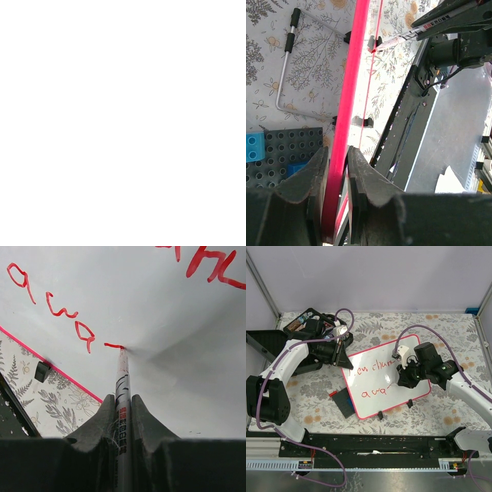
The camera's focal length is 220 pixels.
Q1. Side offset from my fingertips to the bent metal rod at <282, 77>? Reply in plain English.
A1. 8.2 centimeters to the left, approximately.

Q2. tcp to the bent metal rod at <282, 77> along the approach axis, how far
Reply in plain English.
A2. That'd be 16.7 centimeters.

